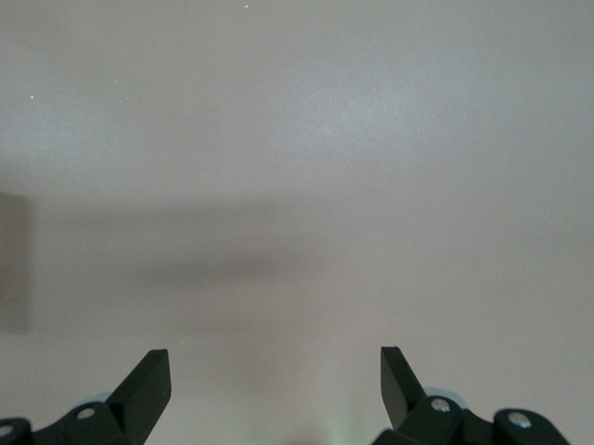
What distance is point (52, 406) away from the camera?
2.238ft

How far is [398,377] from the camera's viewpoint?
12.3 centimetres

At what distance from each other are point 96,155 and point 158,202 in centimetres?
12.3

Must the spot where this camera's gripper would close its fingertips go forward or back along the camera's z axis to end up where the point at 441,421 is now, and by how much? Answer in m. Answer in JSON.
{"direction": "back", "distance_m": 0.067}

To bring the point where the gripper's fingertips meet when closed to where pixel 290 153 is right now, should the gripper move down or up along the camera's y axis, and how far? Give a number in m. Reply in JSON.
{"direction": "up", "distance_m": 0.172}

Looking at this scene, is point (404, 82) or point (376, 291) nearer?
point (404, 82)

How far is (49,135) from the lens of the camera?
57.6cm

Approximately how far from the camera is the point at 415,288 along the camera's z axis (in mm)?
611

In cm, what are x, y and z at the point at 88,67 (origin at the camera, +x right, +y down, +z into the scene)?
(-32.7, -24.4, 55.3)

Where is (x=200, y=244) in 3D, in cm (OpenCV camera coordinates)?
(-16.6, 3.4, 60.7)

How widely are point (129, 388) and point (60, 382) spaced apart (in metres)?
0.72

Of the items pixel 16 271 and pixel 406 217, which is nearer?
pixel 406 217

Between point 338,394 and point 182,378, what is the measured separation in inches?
11.39

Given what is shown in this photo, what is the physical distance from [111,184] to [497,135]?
624mm

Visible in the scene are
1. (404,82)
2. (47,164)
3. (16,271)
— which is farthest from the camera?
(16,271)

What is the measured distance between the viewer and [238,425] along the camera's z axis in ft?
2.22

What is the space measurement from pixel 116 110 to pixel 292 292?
41.2cm

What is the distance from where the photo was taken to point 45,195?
597mm

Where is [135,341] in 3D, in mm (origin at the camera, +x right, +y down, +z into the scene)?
(-297, 214, 649)

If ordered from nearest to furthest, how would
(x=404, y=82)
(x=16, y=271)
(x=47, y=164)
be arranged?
1. (x=404, y=82)
2. (x=47, y=164)
3. (x=16, y=271)

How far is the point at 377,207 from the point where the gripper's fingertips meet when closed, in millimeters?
451

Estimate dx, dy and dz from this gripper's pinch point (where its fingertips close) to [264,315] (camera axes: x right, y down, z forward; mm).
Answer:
(-49, 101, 466)

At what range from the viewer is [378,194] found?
580mm

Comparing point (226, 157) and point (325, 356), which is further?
point (325, 356)

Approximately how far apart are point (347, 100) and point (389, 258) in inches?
10.39

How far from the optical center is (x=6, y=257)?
62.2 cm

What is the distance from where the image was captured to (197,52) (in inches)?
21.40
